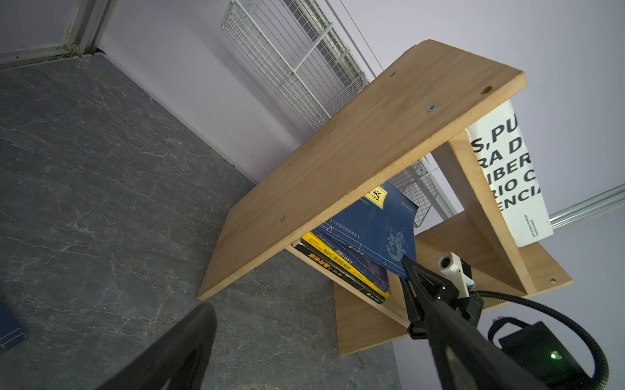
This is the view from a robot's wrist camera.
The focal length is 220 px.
<question>If the robot collected items in top-down order as shown in the photo, which of the navy book near (372, 226) or the thick white book near (498, 144) would be collected later?</question>
<answer>the navy book</answer>
<question>In a pixel editor, which arrow, left or right, would you hold to drag a marker placed on the yellow book near (309, 237) over to the thick white book near (498, 144)?</question>
<answer>right</answer>
<question>For someone opposite the camera, to bring the thick white book near (498, 144) closer to the yellow book near (309, 237), should I say move it to your right or left?</question>
<answer>right</answer>
<question>If a printer prints this photo starting from its bottom edge, which of the thick white book near (498, 144) or the yellow book near (309, 237) gets printed first?</question>
<answer>the yellow book</answer>
<question>With fake shallow focus locked on the nearest part of the scene, which of the navy book near (372, 226) or the thick white book near (498, 144) would look softer?</question>
<answer>the navy book</answer>
<question>Which would a lidar pulse from the camera bounce back from sooner: the thick white book near (498, 144) or the navy book near (372, 226)?</question>
<answer>the thick white book</answer>
